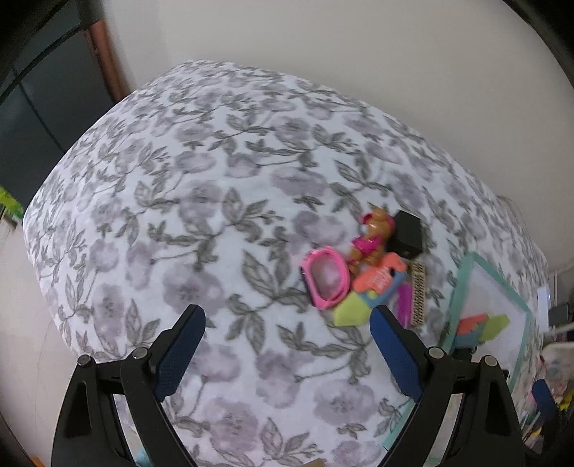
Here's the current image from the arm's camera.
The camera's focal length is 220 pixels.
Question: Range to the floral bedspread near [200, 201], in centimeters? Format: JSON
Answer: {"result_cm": 26.9}

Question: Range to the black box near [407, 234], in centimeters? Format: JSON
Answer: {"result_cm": 23.9}

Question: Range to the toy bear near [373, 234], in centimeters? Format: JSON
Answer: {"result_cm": 22.7}

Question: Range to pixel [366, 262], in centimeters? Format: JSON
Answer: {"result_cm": 22.7}

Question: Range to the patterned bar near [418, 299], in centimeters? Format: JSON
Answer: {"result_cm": 22.3}

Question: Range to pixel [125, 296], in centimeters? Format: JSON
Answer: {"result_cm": 21.7}

